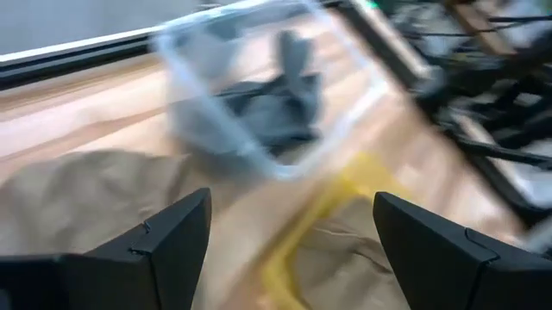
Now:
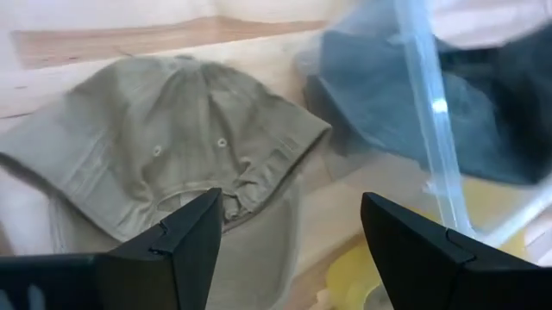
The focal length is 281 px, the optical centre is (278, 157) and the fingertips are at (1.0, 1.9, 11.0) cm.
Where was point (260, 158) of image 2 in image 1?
[157, 205]
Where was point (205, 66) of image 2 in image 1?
[87, 156]
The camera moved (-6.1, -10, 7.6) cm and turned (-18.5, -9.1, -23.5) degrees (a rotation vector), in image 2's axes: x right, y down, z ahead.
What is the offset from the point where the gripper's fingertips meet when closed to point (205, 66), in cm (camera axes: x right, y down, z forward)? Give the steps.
In image 1: (87, 156)
Lens distortion: small
With the camera's turn undone = (87, 156) rotated by (18.5, 9.1, 23.5) degrees = (165, -1)
Parallax in y = -1 − 66 = -67 px
Pixels from centre = -1 − 157 = -158 px
Depth = (focal length × move down − pixels from centre × move ahead) ÷ parallax = (281 × (-10) − (-158) × 7.6) ÷ (-67) = (-2810 − (-1200.8)) ÷ (-67) = -1609.2 ÷ (-67) = 24.0 cm
Right of the camera = (x − centre x) × depth ÷ focal length = (205 − 278) × 24.0 ÷ 281 = -6.2 cm
Down from the camera = (y − centre y) × depth ÷ focal length = (66 − 157) × 24.0 ÷ 281 = -7.8 cm
From the fingertips = (right, down, depth) − fingertips = (-6.2, -7.8, 24.0) − (1.0, 1.9, 11.0) = (-7.2, -9.7, 13.0) cm
Between the fingers? no
